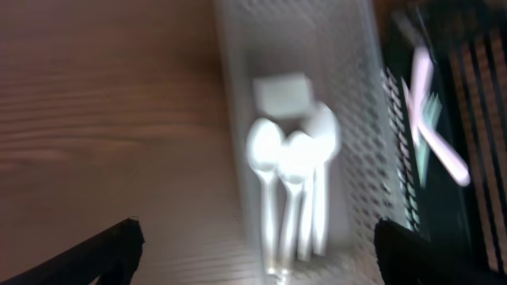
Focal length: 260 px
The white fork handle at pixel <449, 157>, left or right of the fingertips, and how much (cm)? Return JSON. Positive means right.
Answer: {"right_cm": 22.0}
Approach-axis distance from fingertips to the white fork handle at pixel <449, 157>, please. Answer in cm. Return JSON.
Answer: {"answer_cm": 18.1}
